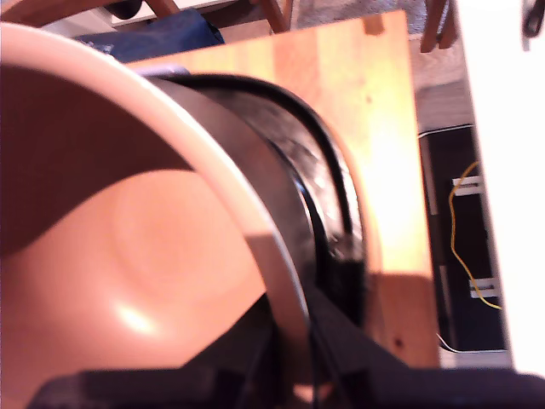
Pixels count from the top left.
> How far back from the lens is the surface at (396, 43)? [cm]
35.1 centimeters
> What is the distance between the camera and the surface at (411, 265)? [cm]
33.8 centimeters
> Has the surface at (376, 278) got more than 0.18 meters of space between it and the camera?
yes
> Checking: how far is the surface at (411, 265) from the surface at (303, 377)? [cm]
26.2 centimeters
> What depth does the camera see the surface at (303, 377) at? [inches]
4.0 inches
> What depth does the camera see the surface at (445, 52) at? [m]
1.002 meters
